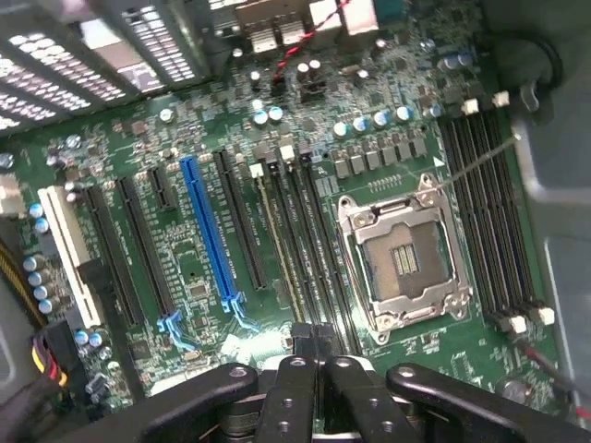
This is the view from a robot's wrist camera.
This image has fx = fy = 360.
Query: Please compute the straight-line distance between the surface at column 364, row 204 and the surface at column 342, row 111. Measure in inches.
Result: I'd say 2.4 inches.
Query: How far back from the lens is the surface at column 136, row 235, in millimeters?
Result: It's about 223 millimeters away.
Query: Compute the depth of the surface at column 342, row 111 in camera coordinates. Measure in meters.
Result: Looks like 0.231 meters.
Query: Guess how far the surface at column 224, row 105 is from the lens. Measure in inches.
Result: I'd estimate 8.9 inches.
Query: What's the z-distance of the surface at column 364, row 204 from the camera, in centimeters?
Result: Close to 23.6 centimeters.
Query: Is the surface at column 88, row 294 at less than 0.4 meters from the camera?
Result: Yes.
